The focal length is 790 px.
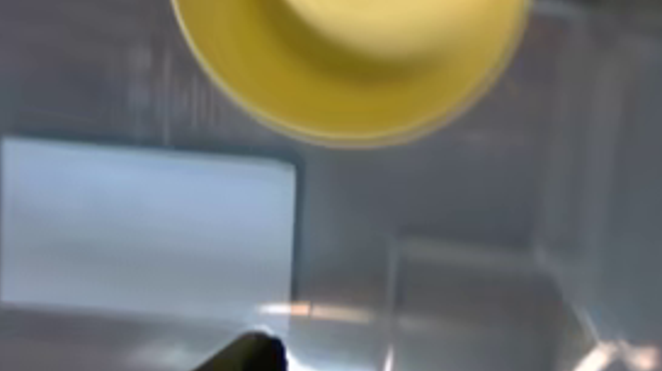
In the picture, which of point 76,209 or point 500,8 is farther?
point 76,209

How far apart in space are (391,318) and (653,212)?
0.15 meters

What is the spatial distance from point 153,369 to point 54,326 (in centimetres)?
4.6

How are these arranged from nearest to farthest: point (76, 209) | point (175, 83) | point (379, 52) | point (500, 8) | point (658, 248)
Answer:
point (658, 248) < point (500, 8) < point (379, 52) < point (175, 83) < point (76, 209)

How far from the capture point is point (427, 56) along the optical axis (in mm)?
298

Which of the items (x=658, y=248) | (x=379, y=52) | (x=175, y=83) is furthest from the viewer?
(x=175, y=83)

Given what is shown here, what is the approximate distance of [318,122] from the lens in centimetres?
27.5

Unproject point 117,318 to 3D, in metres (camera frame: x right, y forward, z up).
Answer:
(-0.088, 0.363, -0.056)

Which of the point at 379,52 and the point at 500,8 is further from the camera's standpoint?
the point at 379,52

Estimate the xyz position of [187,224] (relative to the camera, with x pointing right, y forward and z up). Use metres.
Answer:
(-0.057, 0.344, -0.015)

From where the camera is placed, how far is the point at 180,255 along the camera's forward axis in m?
0.35

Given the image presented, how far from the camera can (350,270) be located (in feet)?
1.11

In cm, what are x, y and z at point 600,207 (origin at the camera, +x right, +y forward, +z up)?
(11.0, 31.2, -1.0)

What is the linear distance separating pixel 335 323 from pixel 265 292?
0.03 metres

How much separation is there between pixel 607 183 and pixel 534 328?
69 millimetres

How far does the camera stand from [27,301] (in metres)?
0.37

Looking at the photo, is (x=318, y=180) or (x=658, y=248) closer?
(x=658, y=248)

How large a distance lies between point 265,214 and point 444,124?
8.3cm

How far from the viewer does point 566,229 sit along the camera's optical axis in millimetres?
317

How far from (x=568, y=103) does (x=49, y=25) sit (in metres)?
0.21

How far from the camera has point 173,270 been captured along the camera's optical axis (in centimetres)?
35.1

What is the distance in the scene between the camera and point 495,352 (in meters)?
0.34

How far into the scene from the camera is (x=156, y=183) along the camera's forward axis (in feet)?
1.12
